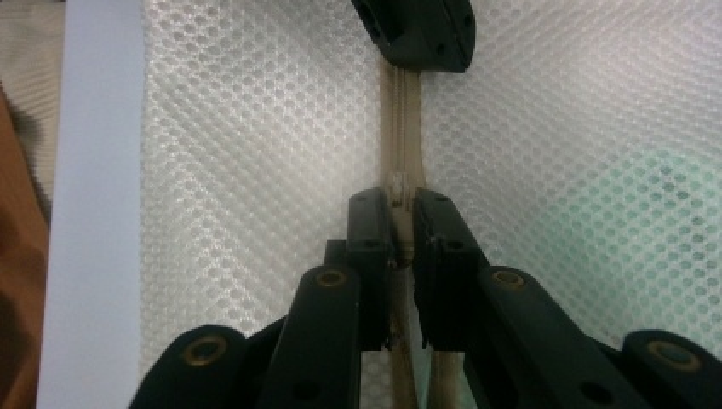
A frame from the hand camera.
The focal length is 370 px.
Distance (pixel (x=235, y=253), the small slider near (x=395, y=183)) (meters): 0.05
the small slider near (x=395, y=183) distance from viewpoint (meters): 0.10
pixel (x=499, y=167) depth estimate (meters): 0.12
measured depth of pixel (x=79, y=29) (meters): 0.12
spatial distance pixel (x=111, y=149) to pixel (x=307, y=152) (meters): 0.06
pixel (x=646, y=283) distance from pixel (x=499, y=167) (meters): 0.06
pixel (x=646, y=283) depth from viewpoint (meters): 0.12
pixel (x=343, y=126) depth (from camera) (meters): 0.12
